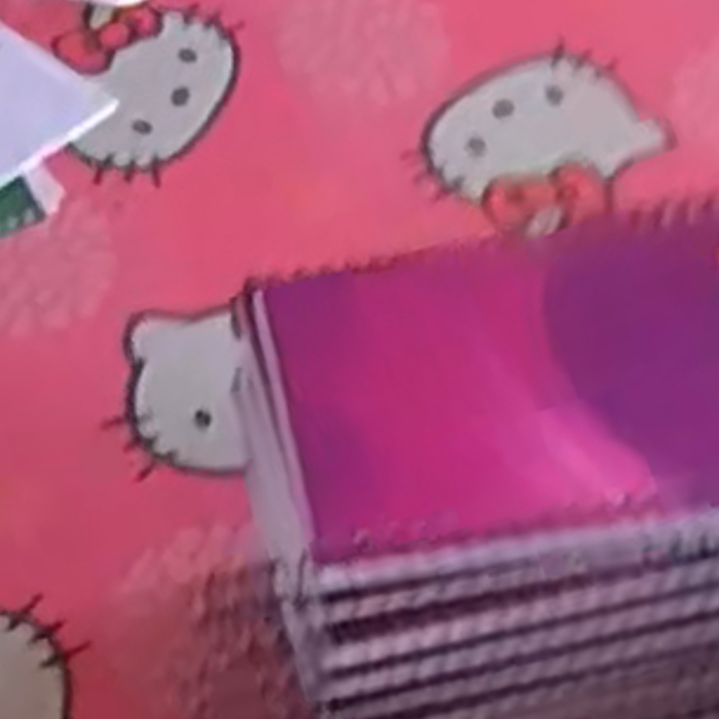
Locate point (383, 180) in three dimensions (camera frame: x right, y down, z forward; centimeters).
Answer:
(0.8, -6.0, 60.3)

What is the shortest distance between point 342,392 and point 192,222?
211 millimetres

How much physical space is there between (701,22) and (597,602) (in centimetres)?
32.4

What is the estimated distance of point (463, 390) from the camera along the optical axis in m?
0.379

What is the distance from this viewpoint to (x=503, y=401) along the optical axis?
0.376m

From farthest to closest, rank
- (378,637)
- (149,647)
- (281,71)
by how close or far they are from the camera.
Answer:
(281,71)
(149,647)
(378,637)

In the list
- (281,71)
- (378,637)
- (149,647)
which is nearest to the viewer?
(378,637)

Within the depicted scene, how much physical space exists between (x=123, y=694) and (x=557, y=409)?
162 mm

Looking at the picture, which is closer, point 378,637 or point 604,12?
point 378,637

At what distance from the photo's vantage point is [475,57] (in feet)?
2.098

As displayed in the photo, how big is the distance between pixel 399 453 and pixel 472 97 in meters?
0.278

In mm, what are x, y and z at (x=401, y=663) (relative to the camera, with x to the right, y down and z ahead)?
(10, 68, 385)

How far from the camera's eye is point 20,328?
0.549 meters

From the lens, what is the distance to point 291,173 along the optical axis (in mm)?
599

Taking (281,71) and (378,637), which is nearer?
(378,637)

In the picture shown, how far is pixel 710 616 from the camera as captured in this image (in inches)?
15.91

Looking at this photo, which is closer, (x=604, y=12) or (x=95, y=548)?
(x=95, y=548)

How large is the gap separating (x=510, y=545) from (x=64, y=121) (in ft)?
0.998

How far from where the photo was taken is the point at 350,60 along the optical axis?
633 millimetres

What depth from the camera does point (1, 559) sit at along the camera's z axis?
1.629 ft

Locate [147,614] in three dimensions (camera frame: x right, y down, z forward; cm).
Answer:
(-6.0, 7.2, 48.7)

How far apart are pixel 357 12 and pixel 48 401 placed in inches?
8.10

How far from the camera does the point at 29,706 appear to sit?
467mm
